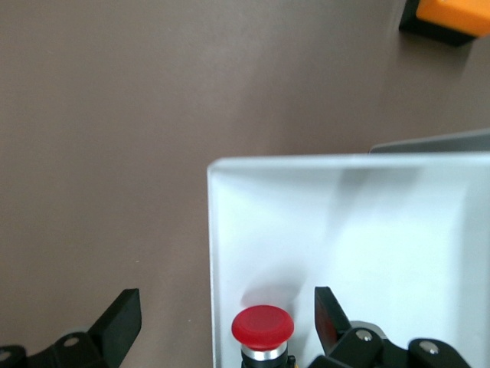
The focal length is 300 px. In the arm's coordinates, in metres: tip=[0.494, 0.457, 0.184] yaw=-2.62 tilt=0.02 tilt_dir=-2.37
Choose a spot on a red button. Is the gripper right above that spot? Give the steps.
Red button: at (261, 327)
Going straight down, the gripper lands at: (228, 270)
Error right in the picture ≈ 0.020 m
Error up in the picture ≈ -0.027 m
Picture right, in the arm's axes = (cos(yaw), sin(yaw)) = (cos(-2.62), sin(-2.62)) = (-0.867, -0.498)
Picture up, in the arm's axes = (-sin(yaw), cos(yaw)) = (0.498, -0.867)
Move = error right · picture right + error up · picture up = 0.020 · (-0.867, -0.498) + (-0.027) · (0.498, -0.867) = (-0.031, 0.013) m
Goal = tip + move = (0.494, 0.457) + (-0.031, 0.013) = (0.463, 0.470) m
Length of the move = √((-0.031)² + 0.013²) = 0.034 m
Lined up (within 0.02 m)? 0.034 ≥ 0.02, so no
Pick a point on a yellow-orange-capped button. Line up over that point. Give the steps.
Yellow-orange-capped button: at (467, 17)
Going straight down, the gripper lands at: (228, 270)
Error right in the picture ≈ 0.227 m
Error up in the picture ≈ 0.202 m
Picture right, in the arm's axes = (cos(yaw), sin(yaw)) = (cos(-2.62), sin(-2.62)) = (-0.867, -0.498)
Picture up, in the arm's axes = (-sin(yaw), cos(yaw)) = (0.498, -0.867)
Move = error right · picture right + error up · picture up = 0.227 · (-0.867, -0.498) + 0.202 · (0.498, -0.867) = (-0.096, -0.288) m
Goal = tip + move = (0.494, 0.457) + (-0.096, -0.288) = (0.398, 0.169) m
Length of the move = √((-0.096)² + (-0.288)²) = 0.304 m
Lined up before moving (within 0.02 m)? 0.304 ≥ 0.02, so no
